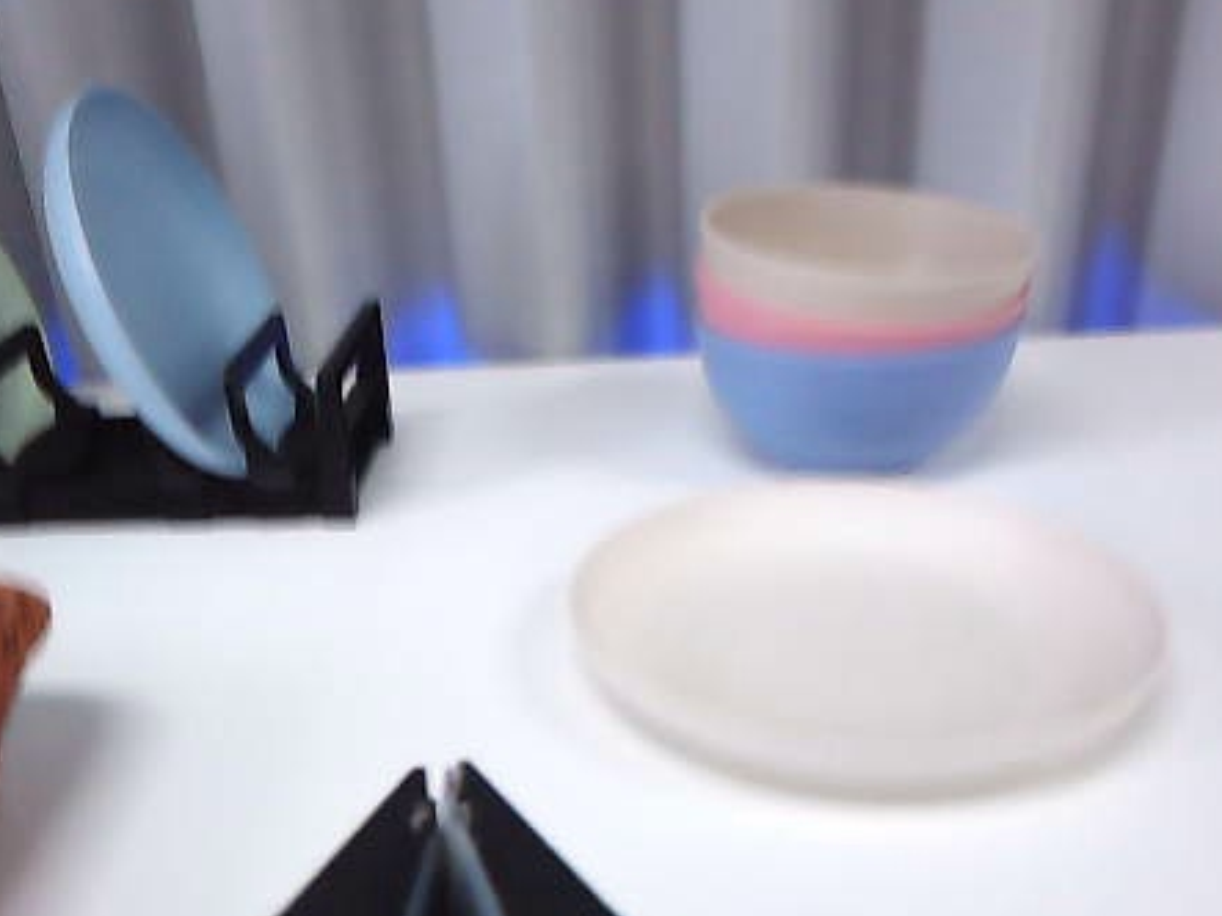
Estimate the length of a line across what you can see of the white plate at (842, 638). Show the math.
True size ≈ 19.3 cm
Opposite edges: (580, 638), (1162, 638)
Apparent size = 1162 − 580 = 582 px
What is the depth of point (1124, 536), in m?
0.537
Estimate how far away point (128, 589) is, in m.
0.572
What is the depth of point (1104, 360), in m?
0.736
